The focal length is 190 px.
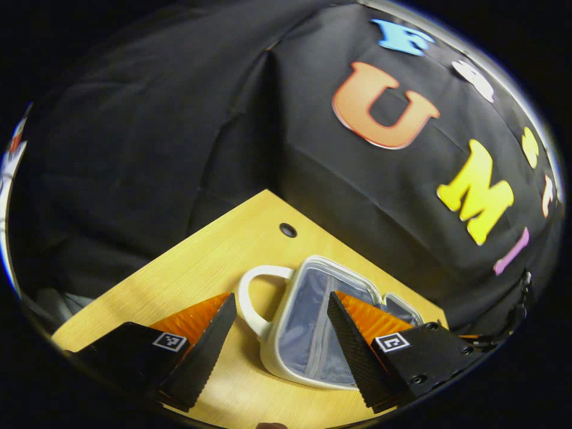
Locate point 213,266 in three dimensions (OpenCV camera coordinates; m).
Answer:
(-0.106, 0.085, 0.249)

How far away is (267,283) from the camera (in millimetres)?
279

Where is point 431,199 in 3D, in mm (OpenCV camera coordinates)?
(439, -54, 445)

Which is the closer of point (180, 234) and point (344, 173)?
point (344, 173)

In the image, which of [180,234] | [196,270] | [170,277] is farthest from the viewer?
[180,234]

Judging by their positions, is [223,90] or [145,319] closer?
[145,319]

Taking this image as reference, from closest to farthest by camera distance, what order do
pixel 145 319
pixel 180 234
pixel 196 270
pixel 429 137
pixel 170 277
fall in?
pixel 145 319, pixel 170 277, pixel 196 270, pixel 429 137, pixel 180 234

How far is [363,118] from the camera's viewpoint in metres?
0.428

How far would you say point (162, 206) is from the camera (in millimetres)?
533

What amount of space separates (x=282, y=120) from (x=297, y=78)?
164mm

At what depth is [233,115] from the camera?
1.560ft

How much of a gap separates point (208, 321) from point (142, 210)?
0.602 m

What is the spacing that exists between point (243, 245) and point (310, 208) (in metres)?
0.299

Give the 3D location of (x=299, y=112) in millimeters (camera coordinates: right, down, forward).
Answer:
(38, -328, 466)

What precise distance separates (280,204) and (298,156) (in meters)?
0.168

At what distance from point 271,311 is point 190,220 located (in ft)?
1.738

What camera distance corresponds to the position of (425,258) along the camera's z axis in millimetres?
509

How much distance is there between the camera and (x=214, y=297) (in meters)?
0.122

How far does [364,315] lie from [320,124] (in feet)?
1.703

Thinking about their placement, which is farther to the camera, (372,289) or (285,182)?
(285,182)

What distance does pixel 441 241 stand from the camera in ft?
1.546

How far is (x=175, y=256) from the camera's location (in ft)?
0.736

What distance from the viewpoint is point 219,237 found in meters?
0.308
